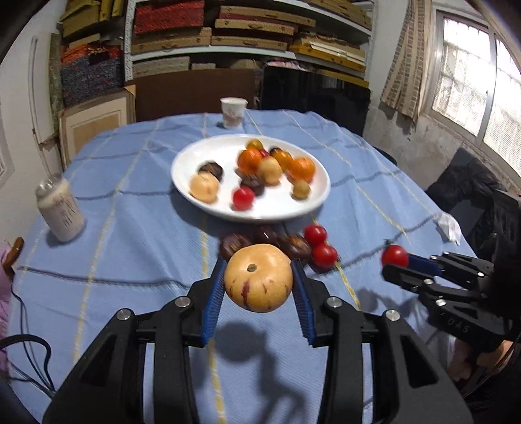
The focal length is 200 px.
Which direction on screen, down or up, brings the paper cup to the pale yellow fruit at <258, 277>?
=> down
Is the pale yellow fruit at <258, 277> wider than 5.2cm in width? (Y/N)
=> N
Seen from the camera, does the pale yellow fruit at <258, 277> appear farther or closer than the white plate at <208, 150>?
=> closer
